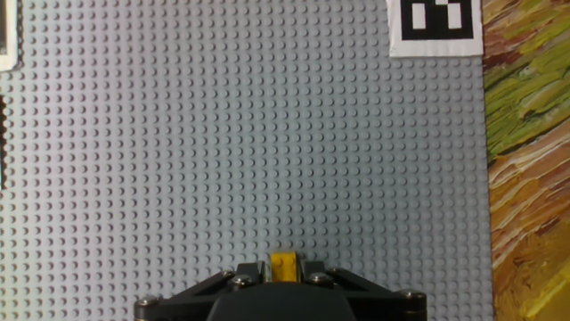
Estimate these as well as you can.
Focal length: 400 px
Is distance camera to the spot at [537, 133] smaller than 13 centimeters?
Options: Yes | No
No
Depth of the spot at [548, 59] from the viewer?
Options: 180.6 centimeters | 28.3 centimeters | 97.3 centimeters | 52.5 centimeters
28.3 centimeters
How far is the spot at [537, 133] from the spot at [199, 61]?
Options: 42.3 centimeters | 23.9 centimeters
23.9 centimeters
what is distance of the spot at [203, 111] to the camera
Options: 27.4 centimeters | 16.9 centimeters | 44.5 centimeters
27.4 centimeters
